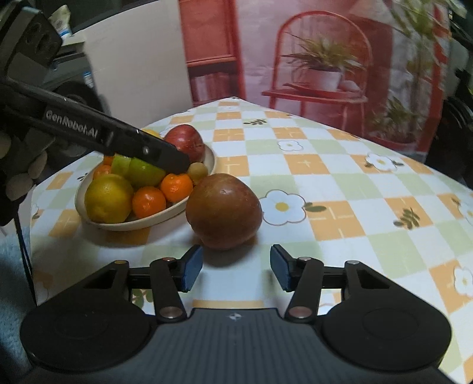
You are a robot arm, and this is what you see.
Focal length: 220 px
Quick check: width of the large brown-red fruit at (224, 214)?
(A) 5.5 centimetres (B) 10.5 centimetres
(A) 5.5 centimetres
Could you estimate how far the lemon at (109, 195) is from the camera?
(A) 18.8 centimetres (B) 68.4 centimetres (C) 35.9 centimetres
(A) 18.8 centimetres
